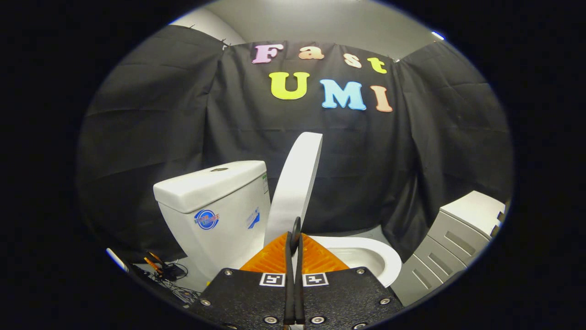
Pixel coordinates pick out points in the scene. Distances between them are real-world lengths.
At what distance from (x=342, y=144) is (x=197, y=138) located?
1.13 m

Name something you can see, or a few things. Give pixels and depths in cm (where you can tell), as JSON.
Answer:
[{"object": "white oval plastic toilet lid", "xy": [295, 183]}, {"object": "grey drawer cabinet", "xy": [451, 243]}, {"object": "white ceramic cistern", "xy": [215, 202], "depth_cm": 24.9}]

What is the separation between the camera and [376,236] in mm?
1137

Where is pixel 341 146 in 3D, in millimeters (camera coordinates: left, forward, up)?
(-334, 1121, 217)

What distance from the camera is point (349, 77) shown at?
1.06 metres

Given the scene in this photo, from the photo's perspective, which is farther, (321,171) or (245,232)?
(321,171)

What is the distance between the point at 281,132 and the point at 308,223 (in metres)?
0.87

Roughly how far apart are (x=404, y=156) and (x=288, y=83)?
4.094 ft

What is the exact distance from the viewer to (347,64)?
104.4 centimetres

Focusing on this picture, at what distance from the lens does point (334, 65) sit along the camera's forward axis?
105.1 centimetres

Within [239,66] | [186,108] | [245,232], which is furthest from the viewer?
[239,66]

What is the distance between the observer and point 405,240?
961mm

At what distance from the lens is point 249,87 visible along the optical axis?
3.278 ft

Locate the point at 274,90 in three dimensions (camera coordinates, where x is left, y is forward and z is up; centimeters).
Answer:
(19.1, 104.6, 75.7)

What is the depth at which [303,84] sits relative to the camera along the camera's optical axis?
1061 mm

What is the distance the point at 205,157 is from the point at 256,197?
2.897ft

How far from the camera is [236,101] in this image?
1006mm

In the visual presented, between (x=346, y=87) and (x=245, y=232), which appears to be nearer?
(x=245, y=232)
